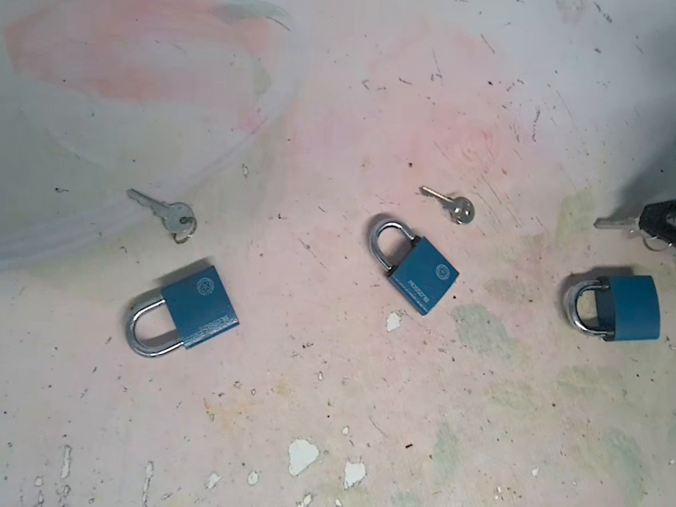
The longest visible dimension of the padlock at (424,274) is 0.064 metres.
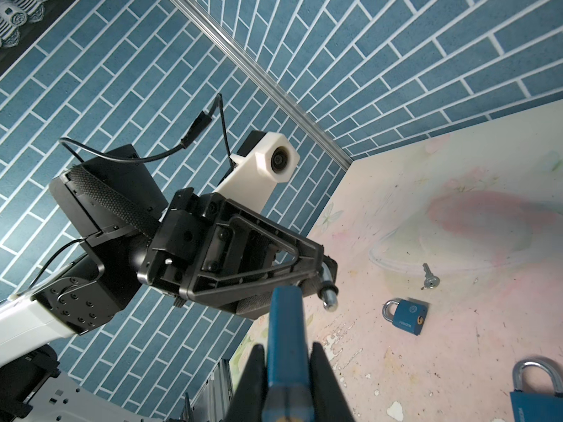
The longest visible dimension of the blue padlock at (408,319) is 0.065 metres.
